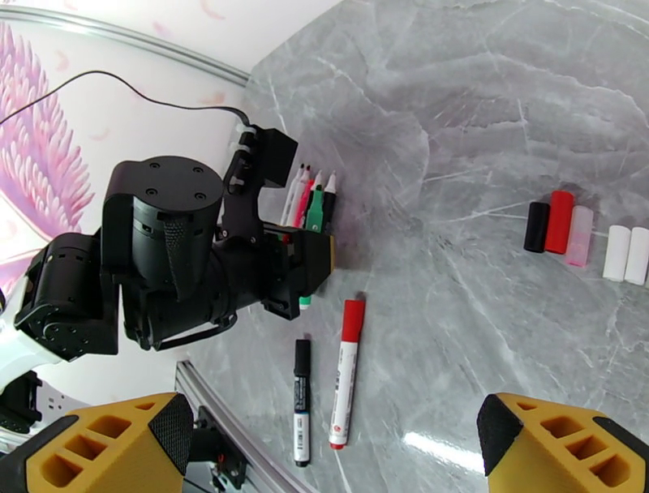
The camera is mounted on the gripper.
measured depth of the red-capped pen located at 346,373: 12 inches.
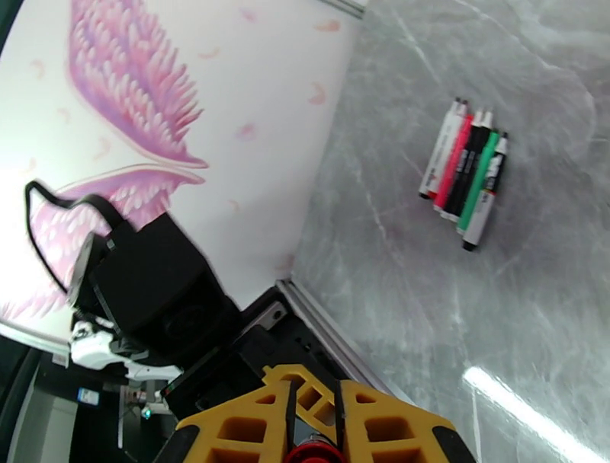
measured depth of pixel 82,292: 6 inches.
